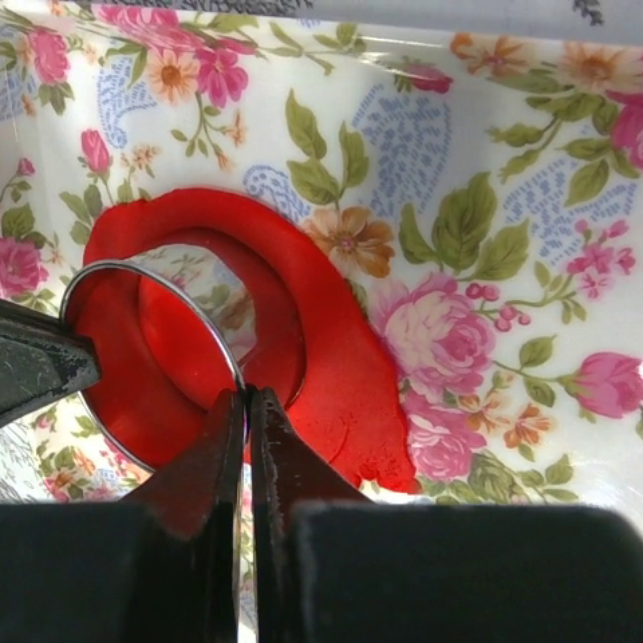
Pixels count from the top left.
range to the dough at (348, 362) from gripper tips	3.1 centimetres
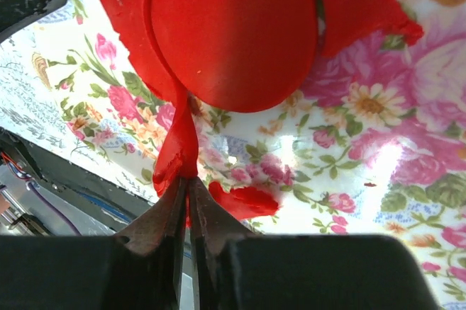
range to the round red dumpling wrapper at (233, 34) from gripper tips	7.5 centimetres
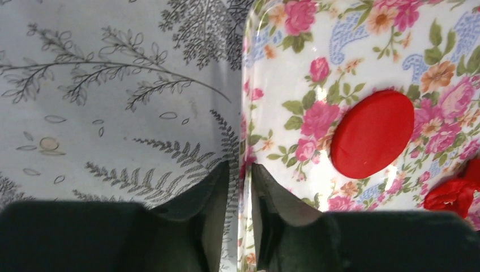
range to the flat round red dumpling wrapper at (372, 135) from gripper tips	9.2 centimetres
